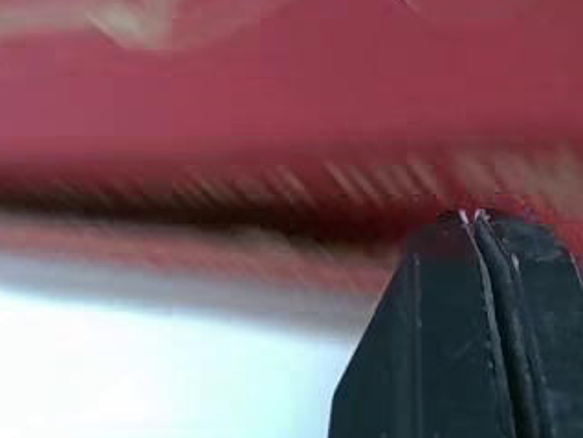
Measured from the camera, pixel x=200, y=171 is 12 cm away.
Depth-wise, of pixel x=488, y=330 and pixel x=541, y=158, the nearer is pixel x=488, y=330.
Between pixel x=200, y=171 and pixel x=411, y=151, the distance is 4 cm.
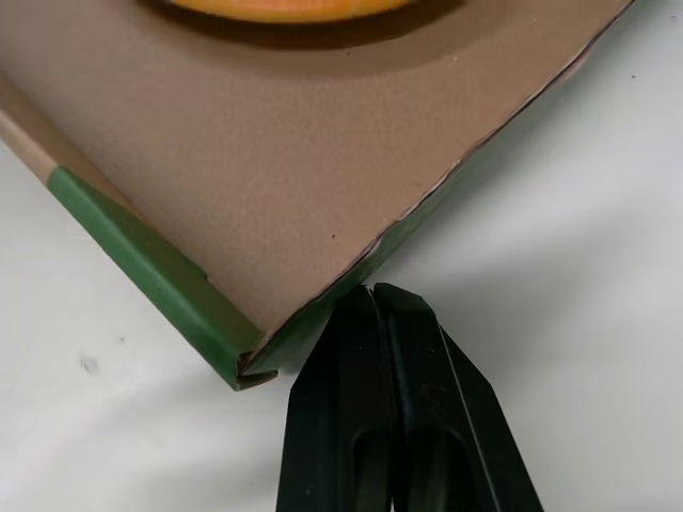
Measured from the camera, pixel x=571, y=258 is 11 cm away.
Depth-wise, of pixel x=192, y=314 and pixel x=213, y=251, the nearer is pixel x=192, y=314.
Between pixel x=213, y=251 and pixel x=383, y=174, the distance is 5 cm.
